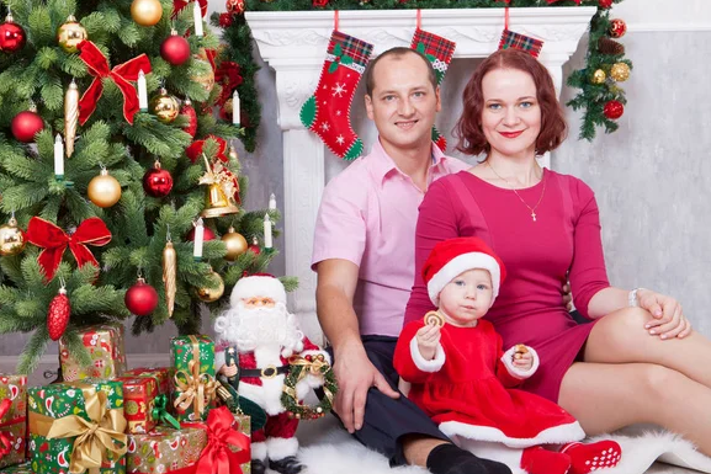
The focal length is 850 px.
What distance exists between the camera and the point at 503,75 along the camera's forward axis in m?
2.05

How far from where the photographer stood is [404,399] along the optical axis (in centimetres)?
186

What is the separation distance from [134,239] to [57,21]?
1.69ft

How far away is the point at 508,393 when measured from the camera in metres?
1.82

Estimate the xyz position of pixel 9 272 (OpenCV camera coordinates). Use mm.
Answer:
(-768, 79, 1872)

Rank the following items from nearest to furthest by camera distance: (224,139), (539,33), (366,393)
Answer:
(366,393) → (224,139) → (539,33)

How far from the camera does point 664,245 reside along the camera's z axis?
3249 mm

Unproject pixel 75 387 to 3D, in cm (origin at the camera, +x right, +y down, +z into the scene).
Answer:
(-52, 28, 156)

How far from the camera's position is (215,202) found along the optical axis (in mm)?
2092

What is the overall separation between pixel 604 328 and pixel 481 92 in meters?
0.64

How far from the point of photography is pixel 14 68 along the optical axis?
1897mm

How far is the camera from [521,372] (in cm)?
182

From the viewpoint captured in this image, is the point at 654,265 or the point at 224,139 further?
the point at 654,265

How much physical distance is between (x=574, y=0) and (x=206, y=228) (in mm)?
1567

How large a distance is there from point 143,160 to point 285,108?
0.90 meters

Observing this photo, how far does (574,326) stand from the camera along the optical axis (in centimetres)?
199

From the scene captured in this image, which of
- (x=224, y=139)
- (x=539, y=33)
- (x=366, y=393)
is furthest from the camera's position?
(x=539, y=33)

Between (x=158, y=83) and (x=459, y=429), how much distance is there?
1044mm

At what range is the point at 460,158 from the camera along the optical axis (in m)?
3.20

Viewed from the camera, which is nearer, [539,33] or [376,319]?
[376,319]

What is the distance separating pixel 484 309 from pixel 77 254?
2.97 feet

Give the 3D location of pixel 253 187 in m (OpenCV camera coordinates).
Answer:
(-0.38, -0.18, 3.14)

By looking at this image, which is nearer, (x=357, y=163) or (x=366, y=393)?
(x=366, y=393)
